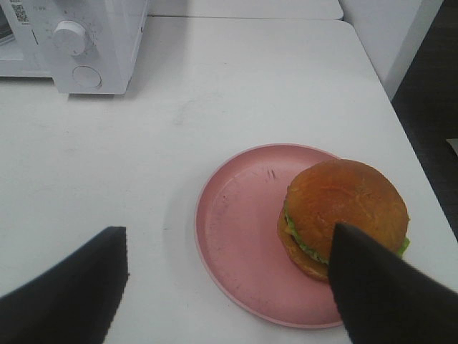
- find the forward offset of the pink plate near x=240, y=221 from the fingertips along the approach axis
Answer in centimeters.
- 24.4 centimeters ahead.
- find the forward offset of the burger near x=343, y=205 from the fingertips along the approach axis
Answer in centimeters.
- 16.7 centimeters ahead.
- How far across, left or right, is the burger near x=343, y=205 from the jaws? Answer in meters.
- Approximately 0.100 meters right.
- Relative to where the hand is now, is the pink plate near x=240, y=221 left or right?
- Right!
